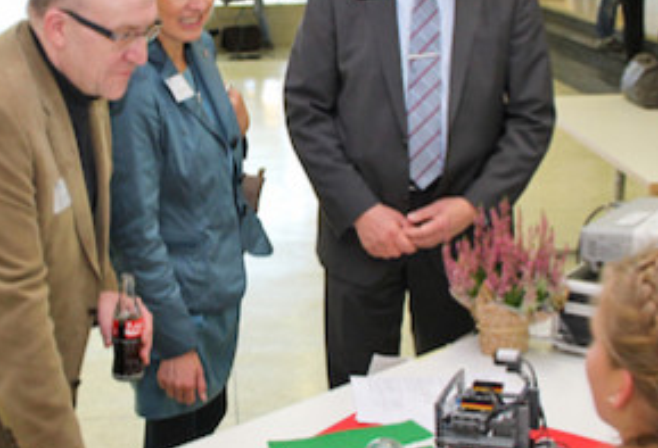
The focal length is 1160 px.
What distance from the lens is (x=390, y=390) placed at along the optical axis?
222 cm

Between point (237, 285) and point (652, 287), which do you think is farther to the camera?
point (237, 285)

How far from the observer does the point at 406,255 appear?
9.05 feet

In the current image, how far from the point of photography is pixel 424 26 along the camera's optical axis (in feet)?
9.07

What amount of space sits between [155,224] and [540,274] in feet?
2.56

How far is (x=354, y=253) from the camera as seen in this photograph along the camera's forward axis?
2.80 metres

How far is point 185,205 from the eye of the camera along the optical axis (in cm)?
234

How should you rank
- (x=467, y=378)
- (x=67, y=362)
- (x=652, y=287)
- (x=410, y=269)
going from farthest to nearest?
(x=410, y=269), (x=467, y=378), (x=67, y=362), (x=652, y=287)

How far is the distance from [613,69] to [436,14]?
8216mm

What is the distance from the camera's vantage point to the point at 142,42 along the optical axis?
6.14ft

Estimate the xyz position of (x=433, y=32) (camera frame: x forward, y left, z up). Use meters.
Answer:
(2.76, -0.25, 0.45)

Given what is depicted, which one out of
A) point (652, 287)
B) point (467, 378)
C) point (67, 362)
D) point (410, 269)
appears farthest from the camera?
point (410, 269)

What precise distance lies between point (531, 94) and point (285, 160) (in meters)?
5.02

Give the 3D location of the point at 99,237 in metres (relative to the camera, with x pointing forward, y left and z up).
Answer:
(2.05, 0.41, -0.02)

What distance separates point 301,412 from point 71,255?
543 millimetres

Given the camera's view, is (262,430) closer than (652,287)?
No

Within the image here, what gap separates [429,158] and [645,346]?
1.54 metres

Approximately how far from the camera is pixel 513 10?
278 cm

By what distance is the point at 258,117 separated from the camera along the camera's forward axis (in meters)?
9.21

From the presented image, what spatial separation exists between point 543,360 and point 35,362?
3.62ft

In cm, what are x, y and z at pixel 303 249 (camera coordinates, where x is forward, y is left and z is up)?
(578, 13, -12)

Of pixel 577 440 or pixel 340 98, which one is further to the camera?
pixel 340 98

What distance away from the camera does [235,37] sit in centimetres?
1286
